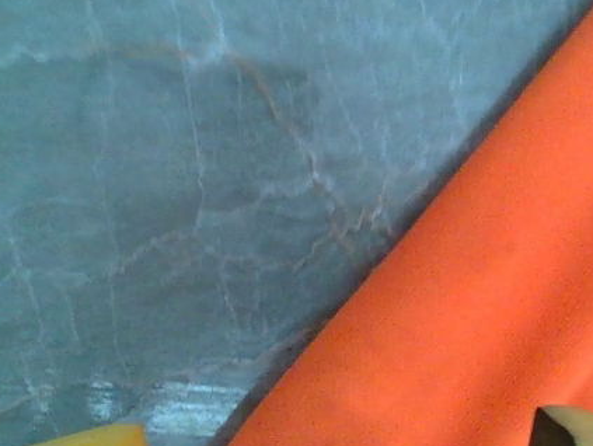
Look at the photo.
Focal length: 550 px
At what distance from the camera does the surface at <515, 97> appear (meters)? 0.133 meters
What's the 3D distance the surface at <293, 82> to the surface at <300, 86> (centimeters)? 0.2 centimeters
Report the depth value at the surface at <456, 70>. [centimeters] 13.0 centimeters
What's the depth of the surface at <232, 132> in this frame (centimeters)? 12.9 centimeters
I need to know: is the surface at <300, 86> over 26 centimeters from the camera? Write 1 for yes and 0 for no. 0
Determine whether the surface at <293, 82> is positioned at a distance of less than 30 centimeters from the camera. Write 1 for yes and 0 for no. 1
